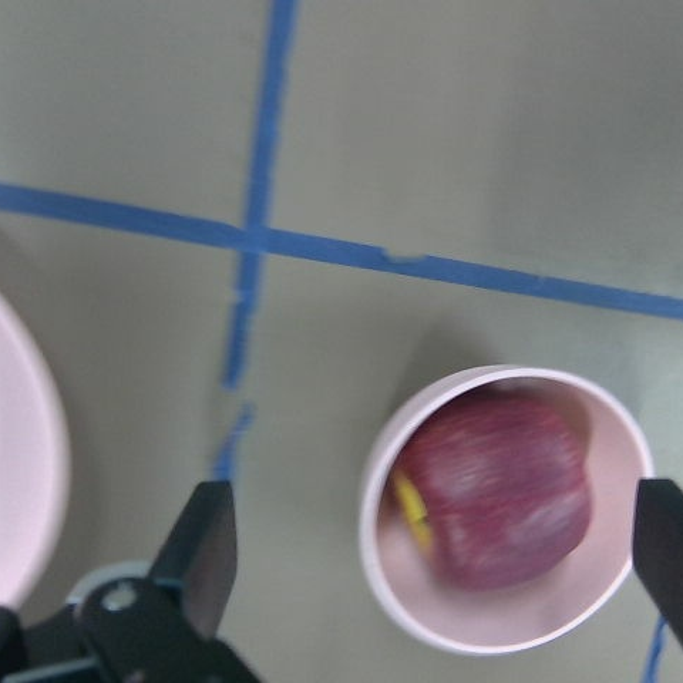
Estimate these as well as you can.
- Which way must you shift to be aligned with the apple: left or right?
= right
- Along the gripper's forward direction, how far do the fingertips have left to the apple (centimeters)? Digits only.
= 8.0
